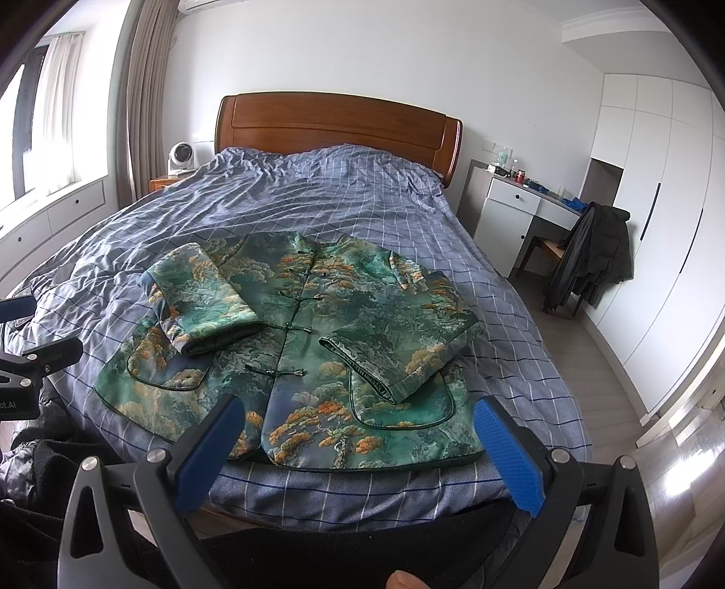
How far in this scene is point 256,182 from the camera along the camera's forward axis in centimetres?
124.6

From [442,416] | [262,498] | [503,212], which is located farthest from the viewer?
[503,212]

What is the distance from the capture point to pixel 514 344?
524 millimetres

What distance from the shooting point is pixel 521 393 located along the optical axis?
41.5cm

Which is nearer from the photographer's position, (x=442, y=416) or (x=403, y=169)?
(x=442, y=416)

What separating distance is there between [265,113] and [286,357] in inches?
78.96

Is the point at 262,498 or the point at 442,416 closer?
the point at 262,498

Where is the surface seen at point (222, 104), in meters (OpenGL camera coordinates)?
(-1.036, 1.610, -1.493)

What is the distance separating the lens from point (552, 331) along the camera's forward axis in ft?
5.121

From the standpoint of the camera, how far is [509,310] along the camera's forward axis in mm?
622

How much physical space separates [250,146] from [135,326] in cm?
187.0

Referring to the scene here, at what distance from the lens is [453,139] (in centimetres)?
164.7

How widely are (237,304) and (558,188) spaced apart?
267.6 centimetres

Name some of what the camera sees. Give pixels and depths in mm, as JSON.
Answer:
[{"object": "bed", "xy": [408, 217], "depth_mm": 1092}, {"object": "white counter", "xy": [517, 204], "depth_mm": 1559}, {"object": "dark coat", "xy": [589, 258], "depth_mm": 1329}]

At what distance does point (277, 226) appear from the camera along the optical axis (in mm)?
809

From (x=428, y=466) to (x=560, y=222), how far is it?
6.914 feet

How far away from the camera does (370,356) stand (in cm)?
37.9

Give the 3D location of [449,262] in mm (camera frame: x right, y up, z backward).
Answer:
(263, 149, -763)
